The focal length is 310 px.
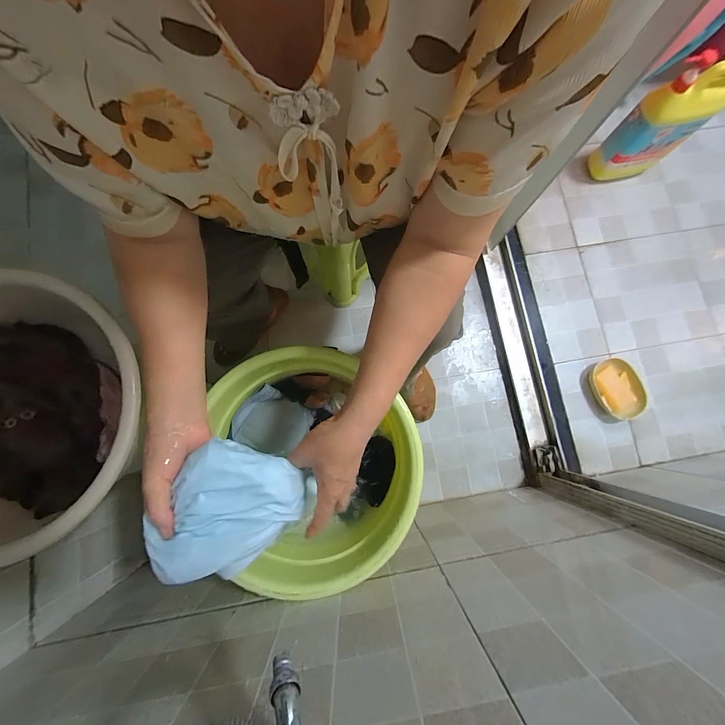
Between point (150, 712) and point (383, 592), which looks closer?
point (150, 712)

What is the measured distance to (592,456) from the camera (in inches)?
30.13

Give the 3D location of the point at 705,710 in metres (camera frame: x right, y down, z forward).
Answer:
(0.249, 0.253, 0.229)

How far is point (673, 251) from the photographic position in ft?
2.957

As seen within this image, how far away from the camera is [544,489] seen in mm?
701

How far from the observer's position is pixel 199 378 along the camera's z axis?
0.365 m

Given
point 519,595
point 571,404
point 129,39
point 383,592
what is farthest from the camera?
point 571,404

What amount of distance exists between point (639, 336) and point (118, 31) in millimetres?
1066

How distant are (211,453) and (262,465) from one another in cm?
5.3

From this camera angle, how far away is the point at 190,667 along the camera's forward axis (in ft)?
1.164

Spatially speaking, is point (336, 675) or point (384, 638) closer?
point (336, 675)

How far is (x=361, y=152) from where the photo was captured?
0.241 m

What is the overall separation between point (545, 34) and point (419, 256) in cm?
16.9

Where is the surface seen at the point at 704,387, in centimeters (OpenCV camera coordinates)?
(86.0, 6.3, 79.1)

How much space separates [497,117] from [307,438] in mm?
306

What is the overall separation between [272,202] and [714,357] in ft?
3.695

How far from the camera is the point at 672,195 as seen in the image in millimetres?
871

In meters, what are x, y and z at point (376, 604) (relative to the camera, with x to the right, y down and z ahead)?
(0.018, 0.318, 0.414)

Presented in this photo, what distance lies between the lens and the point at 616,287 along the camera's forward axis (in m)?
0.839

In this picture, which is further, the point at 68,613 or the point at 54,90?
the point at 68,613

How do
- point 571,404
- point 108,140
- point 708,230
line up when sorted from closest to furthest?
point 108,140
point 571,404
point 708,230

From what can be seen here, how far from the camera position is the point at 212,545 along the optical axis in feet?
1.030

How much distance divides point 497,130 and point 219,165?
22.2 centimetres
